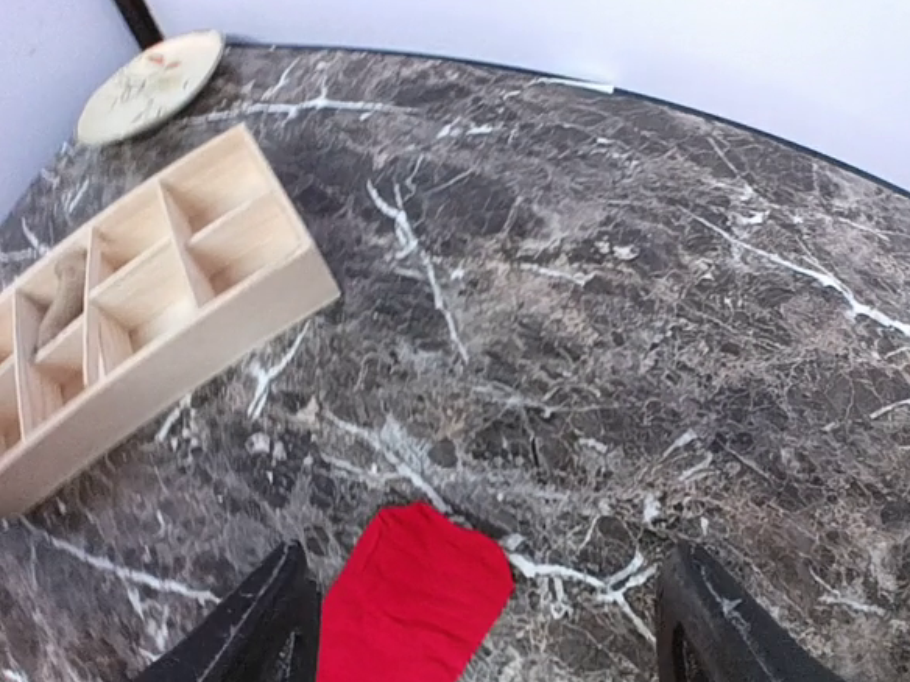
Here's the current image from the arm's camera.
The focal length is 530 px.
Ignoring sideways offset, the wooden tray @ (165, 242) is ahead of the fingertips along the gripper's pointing direction by 24 cm.
The separation between the fingertips and the bright red fabric sock measures 19 cm.
Measured sideways from the fingers, the position of the wooden tray is 21 cm to the left.
